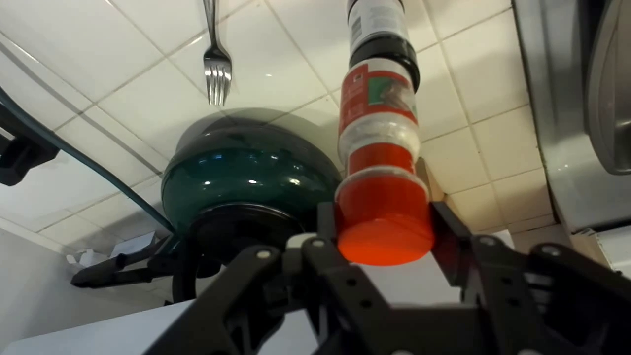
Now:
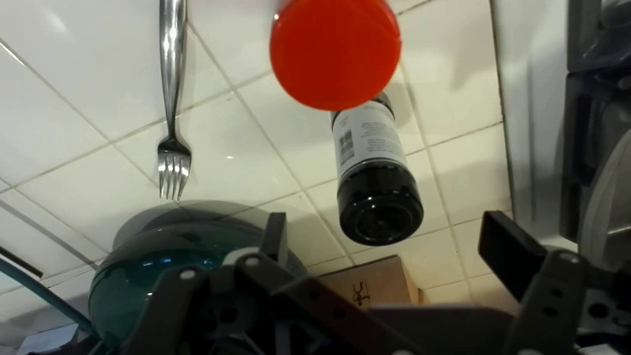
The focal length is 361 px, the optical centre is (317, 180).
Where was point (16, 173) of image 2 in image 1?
[96, 90]
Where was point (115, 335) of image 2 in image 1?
[184, 223]
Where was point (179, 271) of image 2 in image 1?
on the gripper
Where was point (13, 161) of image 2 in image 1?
[93, 80]
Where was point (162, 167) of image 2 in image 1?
[208, 73]
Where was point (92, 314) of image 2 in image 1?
[166, 210]
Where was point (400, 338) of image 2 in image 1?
on the gripper
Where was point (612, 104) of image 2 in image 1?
out of view
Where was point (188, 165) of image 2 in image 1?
[229, 73]
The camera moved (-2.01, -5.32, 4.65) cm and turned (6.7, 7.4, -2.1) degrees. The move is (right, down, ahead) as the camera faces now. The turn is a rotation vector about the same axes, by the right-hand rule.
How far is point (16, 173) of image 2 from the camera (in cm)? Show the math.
Same point in image 1: (96, 90)
Lens distortion: small
Without the rotation = (96, 90) rotated by (-6.7, -7.4, 2.1) degrees = (36, 118)
Disparity in y = 118 - 173 = -55 px
Pixels from centre = 118 - 180 = -62 px
Depth = (focal length * move down - pixels from centre * move ahead) / disparity = (361 * (-5.32) - (-62) * 4.65) / (-55) = (-1920.52 - (-288.3)) / (-55) = -1632.22 / (-55) = 29.7 cm
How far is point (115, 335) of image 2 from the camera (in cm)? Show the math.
Same point in image 1: (184, 223)
Lens distortion: small
Without the rotation = (184, 223) rotated by (-6.7, -7.4, 2.1) degrees = (122, 264)
Disparity in y = 264 - 335 = -71 px
Pixels from centre = 264 - 180 = 84 px
Depth = (focal length * move down - pixels from centre * move ahead) / disparity = (361 * (-5.32) - 84 * 4.65) / (-71) = (-1920.52 - 390.6) / (-71) = -2311.12 / (-71) = 32.6 cm
